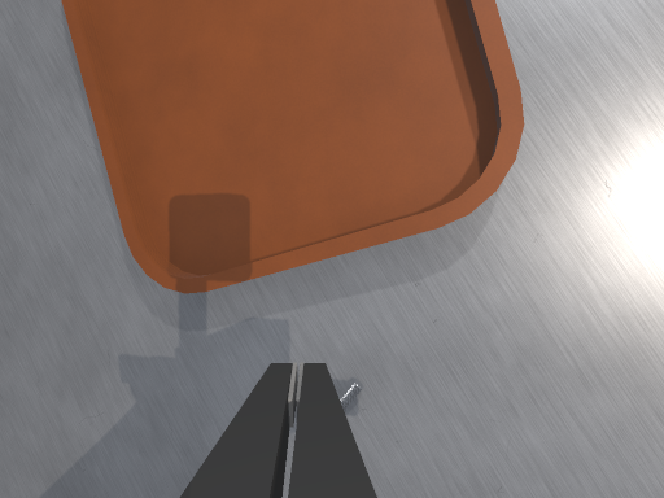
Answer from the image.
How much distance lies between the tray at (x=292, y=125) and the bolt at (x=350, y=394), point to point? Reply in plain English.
I get 0.132m.

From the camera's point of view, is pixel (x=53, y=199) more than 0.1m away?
Yes.

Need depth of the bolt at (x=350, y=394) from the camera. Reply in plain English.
0.173m from the camera.

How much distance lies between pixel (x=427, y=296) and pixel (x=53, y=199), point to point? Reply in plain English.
It's about 0.238m.

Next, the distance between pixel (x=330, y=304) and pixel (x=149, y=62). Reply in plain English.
approx 0.164m

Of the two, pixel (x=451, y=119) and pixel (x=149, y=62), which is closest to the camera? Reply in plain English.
Pixel (x=451, y=119) sits closer.

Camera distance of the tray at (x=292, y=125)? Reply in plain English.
Maybe 0.177m.

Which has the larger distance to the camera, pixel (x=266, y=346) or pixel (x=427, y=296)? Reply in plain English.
Pixel (x=266, y=346), it's more distant.

